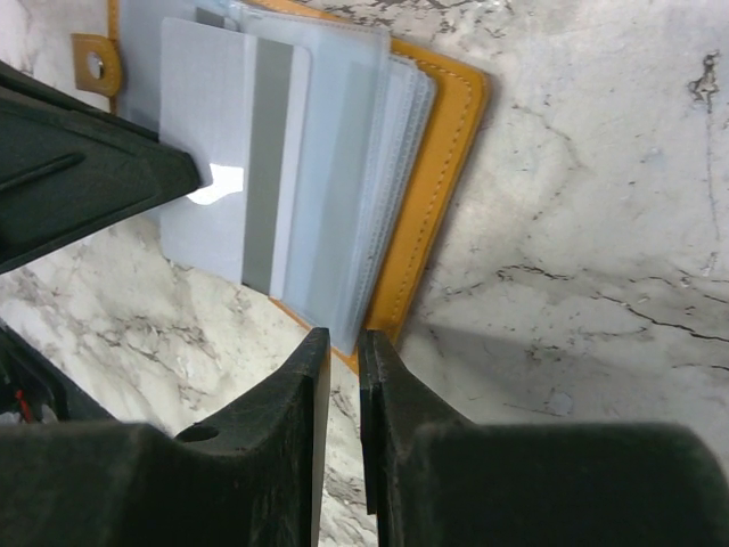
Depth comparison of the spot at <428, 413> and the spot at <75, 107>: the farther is the spot at <75, 107>.
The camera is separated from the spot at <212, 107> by 6.5 inches.
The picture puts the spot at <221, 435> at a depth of 2.8 inches.
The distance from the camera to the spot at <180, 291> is 9.4 inches.
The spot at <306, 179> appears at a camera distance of 6.0 inches.
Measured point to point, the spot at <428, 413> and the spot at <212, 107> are 5.1 inches apart.
